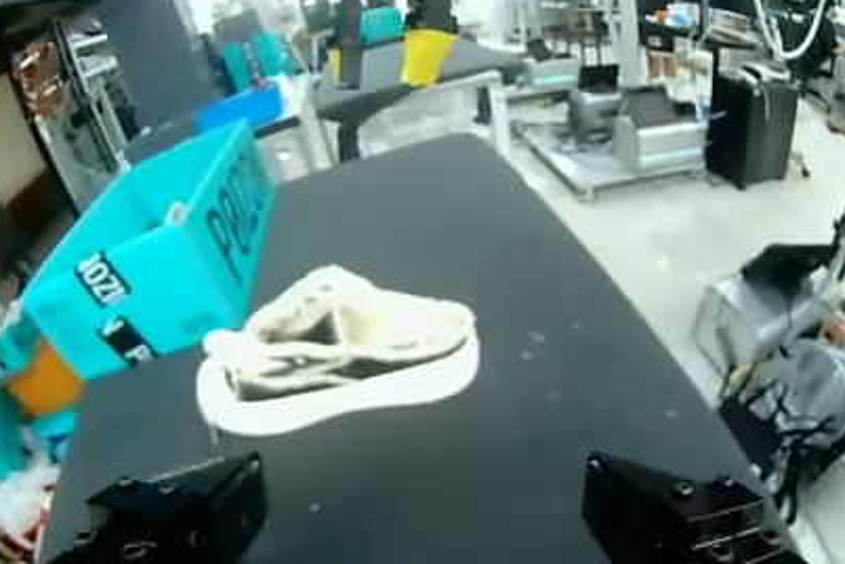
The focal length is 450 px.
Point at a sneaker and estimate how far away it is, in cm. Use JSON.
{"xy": [318, 327], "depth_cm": 36.5}
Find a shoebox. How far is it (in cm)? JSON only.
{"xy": [150, 272], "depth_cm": 42.0}
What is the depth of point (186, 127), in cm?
135.6
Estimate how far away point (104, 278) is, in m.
0.408
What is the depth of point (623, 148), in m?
1.870
